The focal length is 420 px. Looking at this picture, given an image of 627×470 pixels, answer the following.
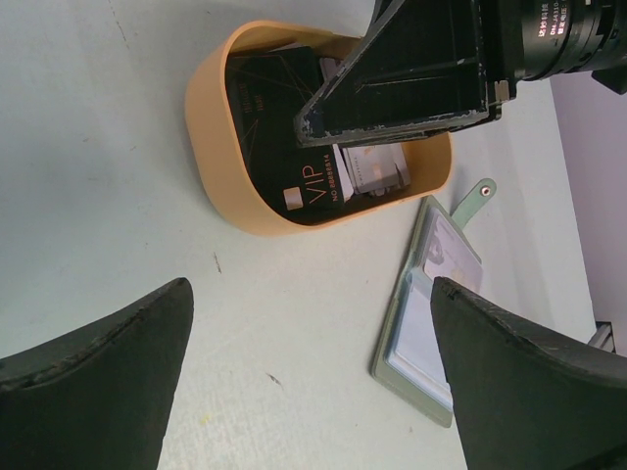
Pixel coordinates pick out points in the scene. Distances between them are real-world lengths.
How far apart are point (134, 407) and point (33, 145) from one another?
119mm

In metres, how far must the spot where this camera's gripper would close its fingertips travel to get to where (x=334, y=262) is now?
0.121

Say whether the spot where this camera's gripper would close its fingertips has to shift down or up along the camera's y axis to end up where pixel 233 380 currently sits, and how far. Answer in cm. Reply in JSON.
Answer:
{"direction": "down", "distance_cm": 5.5}

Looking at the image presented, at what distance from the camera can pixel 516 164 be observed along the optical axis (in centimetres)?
50.4

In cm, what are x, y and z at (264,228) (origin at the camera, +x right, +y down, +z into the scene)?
(-2.3, -0.3, 19.8)

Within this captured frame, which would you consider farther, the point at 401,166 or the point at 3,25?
the point at 401,166

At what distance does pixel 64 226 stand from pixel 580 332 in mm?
660

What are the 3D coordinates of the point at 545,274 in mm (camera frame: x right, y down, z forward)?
(291, 50, 523)

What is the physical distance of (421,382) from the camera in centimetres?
30.1

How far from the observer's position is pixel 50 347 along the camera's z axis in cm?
8.6

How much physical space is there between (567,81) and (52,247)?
0.773m

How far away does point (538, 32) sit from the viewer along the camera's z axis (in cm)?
19.0

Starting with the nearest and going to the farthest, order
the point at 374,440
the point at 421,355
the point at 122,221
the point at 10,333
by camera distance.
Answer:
the point at 10,333 → the point at 122,221 → the point at 374,440 → the point at 421,355

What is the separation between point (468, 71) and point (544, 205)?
0.450 m

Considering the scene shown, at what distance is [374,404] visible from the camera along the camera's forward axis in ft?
0.916

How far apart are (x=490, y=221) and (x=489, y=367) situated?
0.366 metres

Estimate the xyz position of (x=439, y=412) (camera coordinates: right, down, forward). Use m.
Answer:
(0.096, 0.135, 0.318)

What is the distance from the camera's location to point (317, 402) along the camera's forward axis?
0.806 feet

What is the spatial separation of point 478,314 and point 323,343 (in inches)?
6.25

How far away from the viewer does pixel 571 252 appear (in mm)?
608

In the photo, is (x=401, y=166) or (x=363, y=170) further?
(x=401, y=166)

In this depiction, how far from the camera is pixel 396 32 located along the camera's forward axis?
0.179 metres

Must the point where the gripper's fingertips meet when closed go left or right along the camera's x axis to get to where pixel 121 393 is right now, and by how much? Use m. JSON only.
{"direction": "left", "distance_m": 0.043}

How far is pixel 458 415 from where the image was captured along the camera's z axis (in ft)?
0.400

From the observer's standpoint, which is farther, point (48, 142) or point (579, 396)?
point (48, 142)

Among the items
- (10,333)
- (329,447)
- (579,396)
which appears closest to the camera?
(579,396)

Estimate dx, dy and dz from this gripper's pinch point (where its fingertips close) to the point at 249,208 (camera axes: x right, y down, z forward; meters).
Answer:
(-0.028, -0.030, 0.037)
